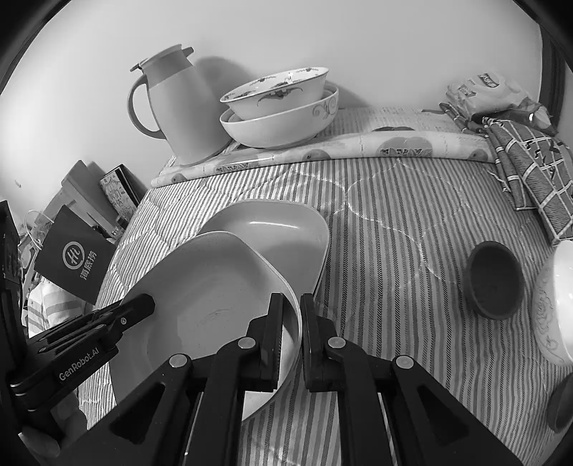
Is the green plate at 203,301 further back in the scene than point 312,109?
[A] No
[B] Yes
[A] No
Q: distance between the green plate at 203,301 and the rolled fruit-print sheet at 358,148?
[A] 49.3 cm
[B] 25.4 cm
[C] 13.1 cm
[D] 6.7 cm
[B] 25.4 cm
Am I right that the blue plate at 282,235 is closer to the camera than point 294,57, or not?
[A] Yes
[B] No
[A] Yes
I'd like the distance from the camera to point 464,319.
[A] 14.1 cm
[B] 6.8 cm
[A] 14.1 cm
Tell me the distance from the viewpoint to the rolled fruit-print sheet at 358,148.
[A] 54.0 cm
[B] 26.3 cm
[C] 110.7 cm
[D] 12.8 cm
[B] 26.3 cm
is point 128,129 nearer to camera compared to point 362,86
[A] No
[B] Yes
[A] No
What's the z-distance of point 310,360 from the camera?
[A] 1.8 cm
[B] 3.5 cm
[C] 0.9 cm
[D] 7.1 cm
[D] 7.1 cm
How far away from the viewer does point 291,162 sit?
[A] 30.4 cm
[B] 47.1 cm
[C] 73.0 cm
[A] 30.4 cm
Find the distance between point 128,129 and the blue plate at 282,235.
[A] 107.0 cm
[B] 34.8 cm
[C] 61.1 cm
[C] 61.1 cm
